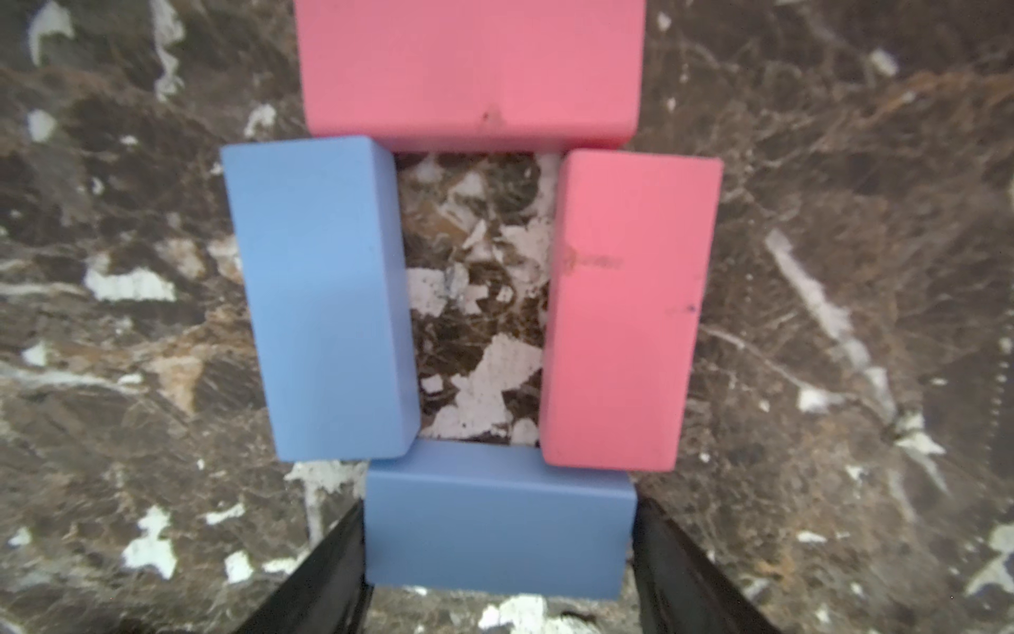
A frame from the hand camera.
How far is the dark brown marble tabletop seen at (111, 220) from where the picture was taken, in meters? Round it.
0.08 m.

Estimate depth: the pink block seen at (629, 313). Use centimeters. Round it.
7 cm.

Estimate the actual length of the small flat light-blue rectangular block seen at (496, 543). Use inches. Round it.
2 in.

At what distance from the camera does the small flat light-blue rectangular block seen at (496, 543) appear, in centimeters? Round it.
8 cm.

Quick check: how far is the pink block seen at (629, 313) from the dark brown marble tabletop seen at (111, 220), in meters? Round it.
0.12 m.

